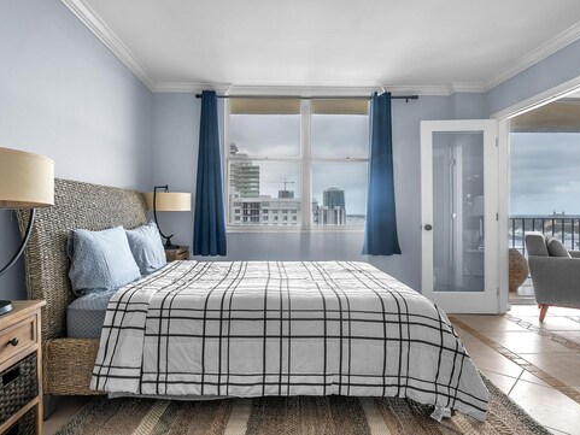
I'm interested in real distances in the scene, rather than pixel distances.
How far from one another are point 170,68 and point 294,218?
2.18 meters

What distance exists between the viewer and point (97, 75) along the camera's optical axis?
3018 mm

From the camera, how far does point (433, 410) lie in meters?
2.07

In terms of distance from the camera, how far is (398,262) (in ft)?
14.9

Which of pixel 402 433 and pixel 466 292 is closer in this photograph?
pixel 402 433

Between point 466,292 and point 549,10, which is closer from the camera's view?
point 549,10

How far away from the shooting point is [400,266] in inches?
179

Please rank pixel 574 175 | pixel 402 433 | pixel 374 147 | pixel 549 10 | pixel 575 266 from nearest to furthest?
pixel 402 433
pixel 549 10
pixel 575 266
pixel 374 147
pixel 574 175

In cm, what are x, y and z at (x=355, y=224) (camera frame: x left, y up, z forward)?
(-80, -9, 462)

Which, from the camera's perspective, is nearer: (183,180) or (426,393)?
(426,393)

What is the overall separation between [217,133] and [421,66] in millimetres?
2341

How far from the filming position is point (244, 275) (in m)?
2.76

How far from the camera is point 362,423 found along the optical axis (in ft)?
6.47

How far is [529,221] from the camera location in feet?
19.4

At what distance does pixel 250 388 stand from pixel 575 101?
556cm

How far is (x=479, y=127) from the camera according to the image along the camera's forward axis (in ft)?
13.8

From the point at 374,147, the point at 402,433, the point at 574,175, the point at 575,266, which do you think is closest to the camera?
the point at 402,433

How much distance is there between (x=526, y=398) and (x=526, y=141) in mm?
4530

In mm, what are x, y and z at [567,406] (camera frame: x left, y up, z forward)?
(-1624, -1109, 2205)

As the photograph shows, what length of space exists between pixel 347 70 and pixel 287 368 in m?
3.17

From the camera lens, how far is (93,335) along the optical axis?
6.93ft

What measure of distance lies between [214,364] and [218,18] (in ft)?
8.32

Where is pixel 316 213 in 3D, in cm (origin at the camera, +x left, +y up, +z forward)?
(-33, 5, 464)
